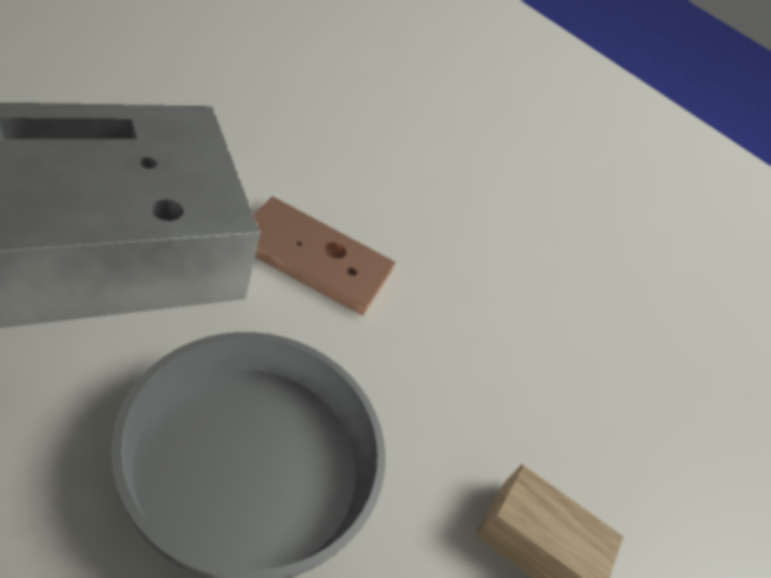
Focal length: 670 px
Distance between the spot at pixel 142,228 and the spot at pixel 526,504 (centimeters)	26.0
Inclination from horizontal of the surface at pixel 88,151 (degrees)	0
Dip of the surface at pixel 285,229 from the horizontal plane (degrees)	0
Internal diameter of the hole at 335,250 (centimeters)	1.7
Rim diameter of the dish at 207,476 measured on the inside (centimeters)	12.9
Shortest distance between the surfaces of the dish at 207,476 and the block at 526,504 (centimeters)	6.3
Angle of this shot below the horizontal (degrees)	45
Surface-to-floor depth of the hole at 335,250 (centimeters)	0.8
